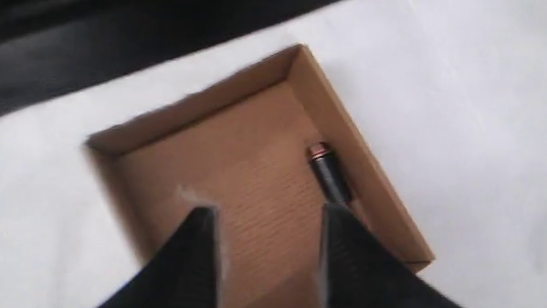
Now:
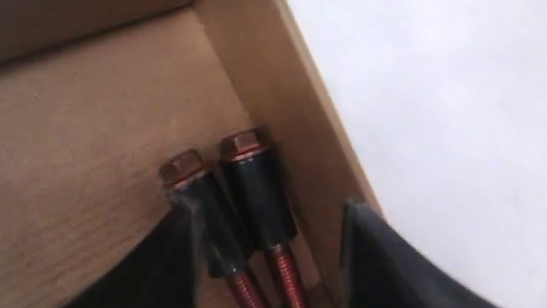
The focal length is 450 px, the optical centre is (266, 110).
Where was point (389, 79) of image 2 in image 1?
[444, 98]
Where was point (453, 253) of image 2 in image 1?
[504, 216]
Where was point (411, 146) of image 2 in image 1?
[464, 142]
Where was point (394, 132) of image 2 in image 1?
[450, 134]
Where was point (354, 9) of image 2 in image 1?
[414, 56]
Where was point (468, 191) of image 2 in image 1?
[516, 173]
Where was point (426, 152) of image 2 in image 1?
[476, 146]
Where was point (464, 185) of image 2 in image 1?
[511, 168]
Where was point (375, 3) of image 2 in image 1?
[430, 50]
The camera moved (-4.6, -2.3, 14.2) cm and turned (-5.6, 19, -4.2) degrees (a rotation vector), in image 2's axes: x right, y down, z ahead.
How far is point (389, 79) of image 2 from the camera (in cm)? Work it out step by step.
Match in image 1: (444, 98)
Lens distortion: small
With the camera's turn undone = (444, 98) rotated by (5.6, -19, 4.2) degrees = (289, 63)
Parallax in x = 289 − 389 = -100 px
Pixels from centre = 289 − 266 = 23 px
Depth = (focal length × move right − pixels from centre × move ahead) ÷ parallax = (450 × (-4.6) − 23 × 14.2) ÷ (-100) = (-2070 − 326.6) ÷ (-100) = -2396.6 ÷ (-100) = 24.0 cm
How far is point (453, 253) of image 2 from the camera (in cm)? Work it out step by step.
Match in image 1: (504, 216)
Lens distortion: small
With the camera's turn undone = (504, 216) rotated by (5.6, -19, 4.2) degrees = (328, 172)
Parallax in x = 328 − 453 = -125 px
Pixels from centre = 328 − 266 = 62 px
Depth = (focal length × move right − pixels from centre × move ahead) ÷ parallax = (450 × (-4.6) − 62 × 14.2) ÷ (-125) = (-2070 − 880.4) ÷ (-125) = -2950.4 ÷ (-125) = 23.6 cm
